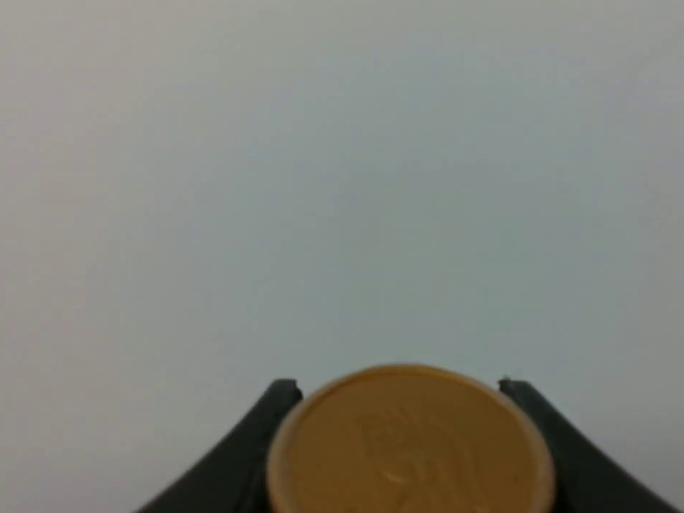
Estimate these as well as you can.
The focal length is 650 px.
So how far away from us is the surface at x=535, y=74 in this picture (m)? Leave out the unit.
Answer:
0.226
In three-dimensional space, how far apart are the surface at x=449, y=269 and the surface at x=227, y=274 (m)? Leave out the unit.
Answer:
0.084
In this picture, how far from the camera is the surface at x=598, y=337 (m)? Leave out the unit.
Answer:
0.257
